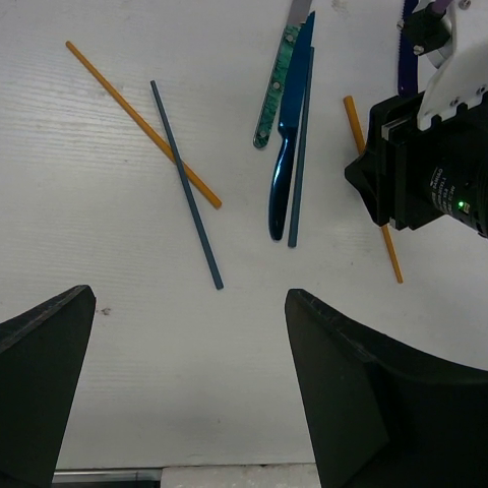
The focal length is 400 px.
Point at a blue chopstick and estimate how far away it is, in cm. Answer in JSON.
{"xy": [155, 90], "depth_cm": 33.8}
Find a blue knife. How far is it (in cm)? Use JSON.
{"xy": [297, 70], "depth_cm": 35.9}
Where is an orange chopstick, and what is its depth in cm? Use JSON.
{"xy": [204, 190], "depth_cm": 34.7}
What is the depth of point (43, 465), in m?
0.106
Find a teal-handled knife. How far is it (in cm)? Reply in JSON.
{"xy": [284, 50], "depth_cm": 35.4}
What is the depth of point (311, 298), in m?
0.127
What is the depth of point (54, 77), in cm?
32.6
